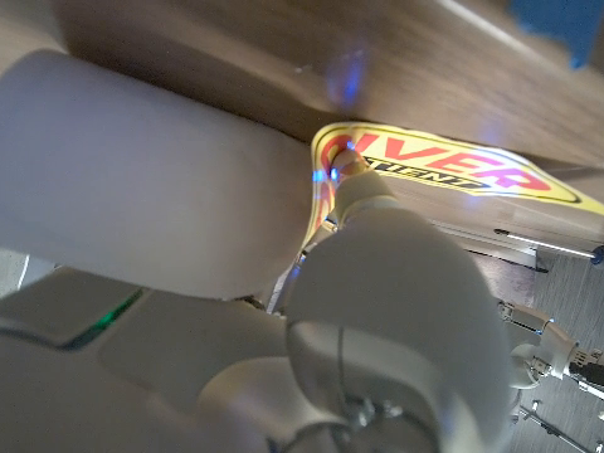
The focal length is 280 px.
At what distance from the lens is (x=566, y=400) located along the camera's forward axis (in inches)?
68.97

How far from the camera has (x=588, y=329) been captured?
1720 mm

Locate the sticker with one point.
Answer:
(457,170)

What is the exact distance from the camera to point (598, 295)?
171.6 centimetres

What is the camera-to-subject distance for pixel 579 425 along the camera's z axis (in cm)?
169.0

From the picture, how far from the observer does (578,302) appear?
5.821 feet

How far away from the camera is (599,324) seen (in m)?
1.689

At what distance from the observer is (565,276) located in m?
1.835
